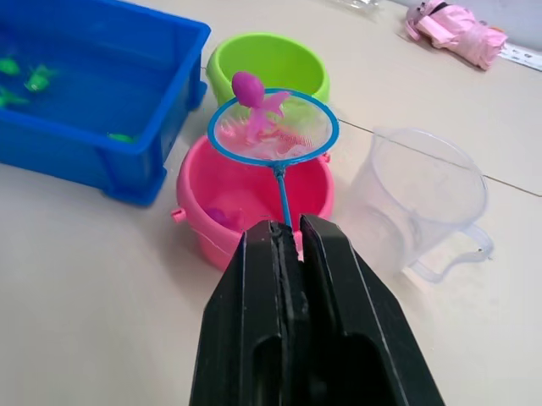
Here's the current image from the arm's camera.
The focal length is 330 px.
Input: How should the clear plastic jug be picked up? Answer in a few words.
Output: By its handle
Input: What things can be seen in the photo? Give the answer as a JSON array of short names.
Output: ["blue tub", "green bucket", "pink bucket", "small net", "pink toy", "clear plastic jug", "small green toys", "pink bundle", "black gripper", "table"]
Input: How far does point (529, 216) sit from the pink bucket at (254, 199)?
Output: About 31.5 cm.
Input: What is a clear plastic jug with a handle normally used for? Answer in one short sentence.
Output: It is used for holding and pouring liquids.
